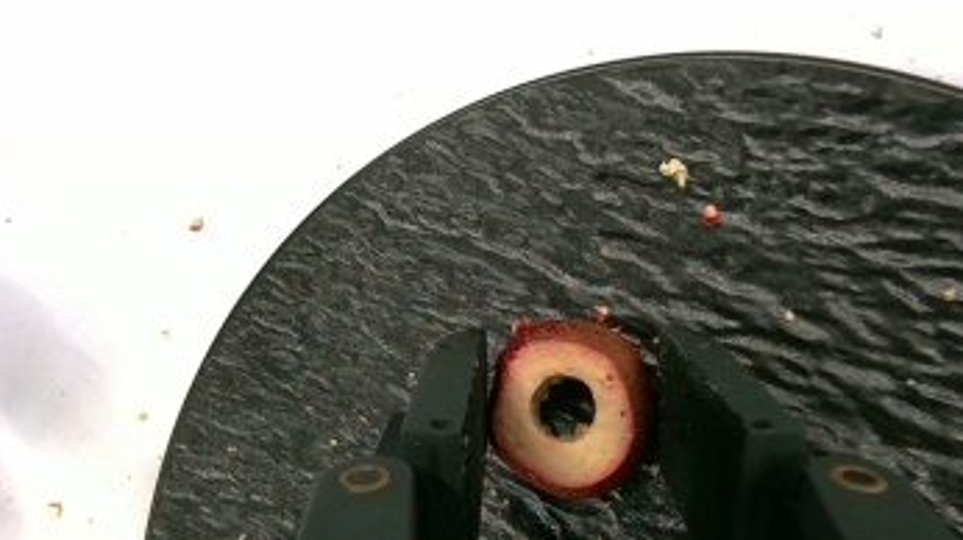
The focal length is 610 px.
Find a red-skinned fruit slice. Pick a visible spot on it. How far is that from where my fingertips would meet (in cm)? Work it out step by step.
Where the fingertips would meet: at (566, 379), depth ≈ 11.2 cm
Red-skinned fruit slice: at (571, 410), depth ≈ 9.1 cm
Forward = object depth − fingertip depth = 9.1 − 11.2 = -2.1 cm
Right of the fingertips ≈ -0.1 cm
Down from the fingertips ≈ 0.3 cm
Total distance = √(forward² + right² + down²) = √((-2.1)² + (-0.1)² + 0.3²) = 2.1 cm
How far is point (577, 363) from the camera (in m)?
0.083
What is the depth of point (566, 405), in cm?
9.1
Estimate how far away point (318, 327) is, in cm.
13.0
